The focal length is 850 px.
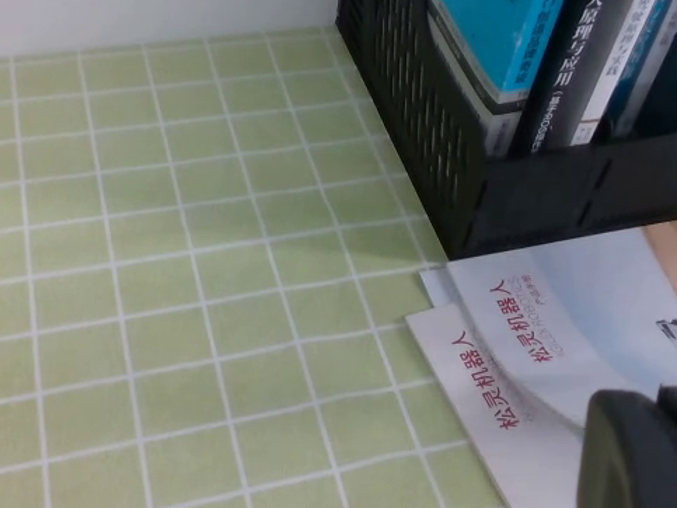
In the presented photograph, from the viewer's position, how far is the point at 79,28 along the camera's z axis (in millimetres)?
632

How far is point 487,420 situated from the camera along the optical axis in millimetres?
479

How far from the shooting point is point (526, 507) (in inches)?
17.67

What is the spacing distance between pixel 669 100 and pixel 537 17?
0.481ft

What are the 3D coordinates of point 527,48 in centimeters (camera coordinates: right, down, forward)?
(9.7, -10.6, 43.9)

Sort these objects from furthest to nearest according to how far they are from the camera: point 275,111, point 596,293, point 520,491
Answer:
1. point 275,111
2. point 596,293
3. point 520,491

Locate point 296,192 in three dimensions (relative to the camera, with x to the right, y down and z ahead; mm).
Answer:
(-28, -41, 574)

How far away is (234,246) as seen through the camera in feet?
1.77

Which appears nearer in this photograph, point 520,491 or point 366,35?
point 520,491

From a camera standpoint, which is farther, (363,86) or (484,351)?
(363,86)

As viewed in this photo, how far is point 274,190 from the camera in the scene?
574 millimetres

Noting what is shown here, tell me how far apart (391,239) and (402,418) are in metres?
0.13

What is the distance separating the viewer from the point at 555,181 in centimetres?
50.6

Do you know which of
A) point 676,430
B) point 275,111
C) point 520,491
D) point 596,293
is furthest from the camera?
point 275,111

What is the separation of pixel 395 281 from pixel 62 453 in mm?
218

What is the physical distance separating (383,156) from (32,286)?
251 millimetres

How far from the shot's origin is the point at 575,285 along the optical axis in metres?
0.53

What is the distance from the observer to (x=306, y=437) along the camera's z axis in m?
0.46

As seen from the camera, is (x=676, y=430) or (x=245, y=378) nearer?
(x=676, y=430)

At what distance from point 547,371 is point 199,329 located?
0.20m

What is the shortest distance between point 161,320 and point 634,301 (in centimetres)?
28.8

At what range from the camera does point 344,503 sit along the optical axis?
441mm

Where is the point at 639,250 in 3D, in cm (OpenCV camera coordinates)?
(19.5, -0.2, 55.8)
